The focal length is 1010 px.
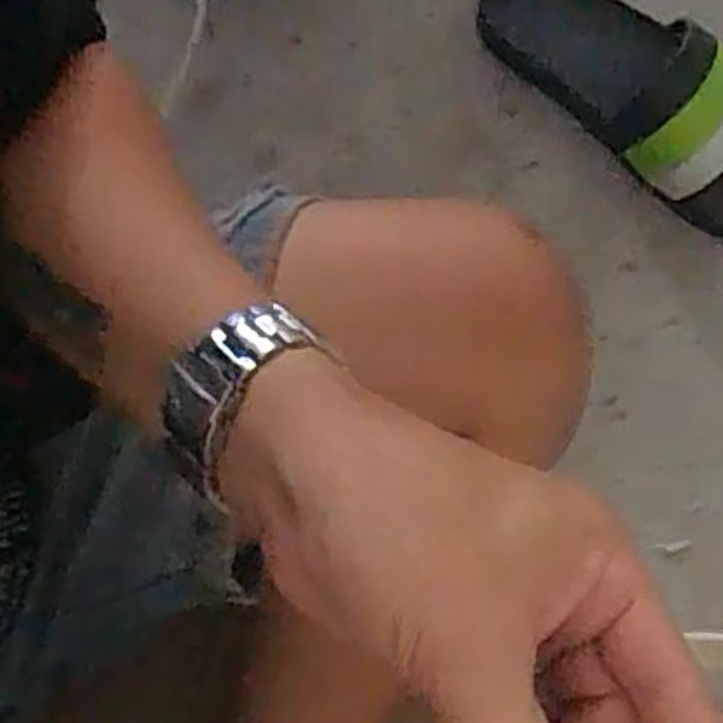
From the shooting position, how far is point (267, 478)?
0.926 ft

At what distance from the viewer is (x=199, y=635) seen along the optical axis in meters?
0.528

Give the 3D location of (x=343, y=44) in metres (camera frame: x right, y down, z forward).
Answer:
(-0.013, -0.231, 0.727)

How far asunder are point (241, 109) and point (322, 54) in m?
0.081

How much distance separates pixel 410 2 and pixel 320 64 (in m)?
0.084

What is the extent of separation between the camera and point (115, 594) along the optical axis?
0.526m

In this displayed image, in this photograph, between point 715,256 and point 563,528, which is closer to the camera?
point 563,528

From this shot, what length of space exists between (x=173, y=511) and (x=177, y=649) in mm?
72

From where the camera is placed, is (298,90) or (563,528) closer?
(563,528)

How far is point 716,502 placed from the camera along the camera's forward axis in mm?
625

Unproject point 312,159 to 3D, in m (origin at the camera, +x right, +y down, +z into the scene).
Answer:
(-0.033, -0.139, 0.692)

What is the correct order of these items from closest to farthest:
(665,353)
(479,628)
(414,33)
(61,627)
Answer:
(479,628) < (61,627) < (665,353) < (414,33)

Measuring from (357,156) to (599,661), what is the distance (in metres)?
0.466

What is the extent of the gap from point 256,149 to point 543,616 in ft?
1.620

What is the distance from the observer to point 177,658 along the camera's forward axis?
0.529m

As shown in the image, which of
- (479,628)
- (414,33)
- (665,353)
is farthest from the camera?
(414,33)

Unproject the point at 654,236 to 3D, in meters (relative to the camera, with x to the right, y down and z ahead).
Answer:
(0.198, -0.085, 0.667)

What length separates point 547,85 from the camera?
68.5 cm

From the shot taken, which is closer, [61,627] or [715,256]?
[61,627]

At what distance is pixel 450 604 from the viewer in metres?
0.252

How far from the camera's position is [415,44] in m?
0.716

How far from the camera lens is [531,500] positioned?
27.0 centimetres

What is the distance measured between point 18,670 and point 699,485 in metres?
0.407
